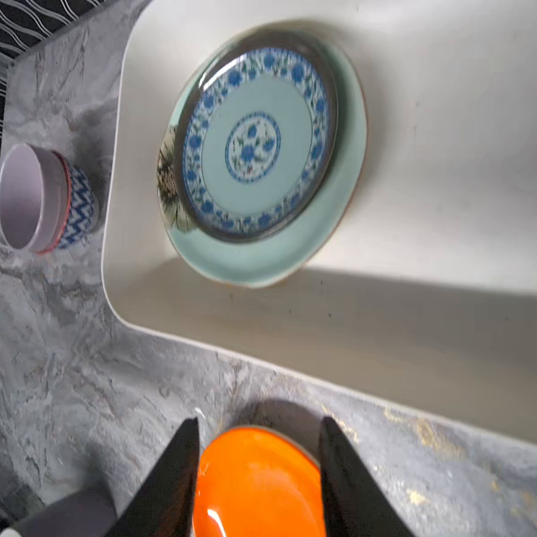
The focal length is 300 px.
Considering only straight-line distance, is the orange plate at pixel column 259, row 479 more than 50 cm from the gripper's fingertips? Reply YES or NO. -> NO
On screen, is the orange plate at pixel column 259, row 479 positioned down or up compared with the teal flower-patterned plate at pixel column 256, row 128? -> Down
